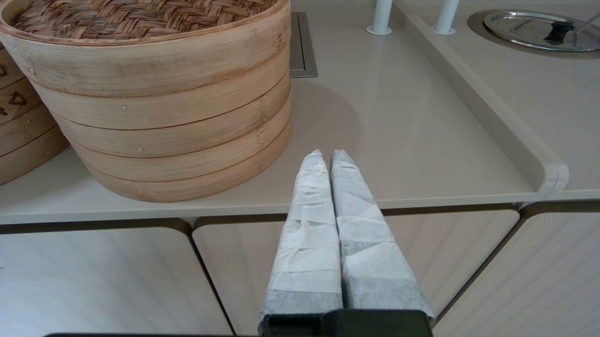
point (582, 227) z-depth:
38.1 centimeters
point (48, 55) depth (from camera):
22.2 centimeters
camera range to point (457, 238):
38.0 centimeters
distance from camera to point (360, 74):
49.9 centimeters
camera range to point (479, 193):
33.4 centimeters
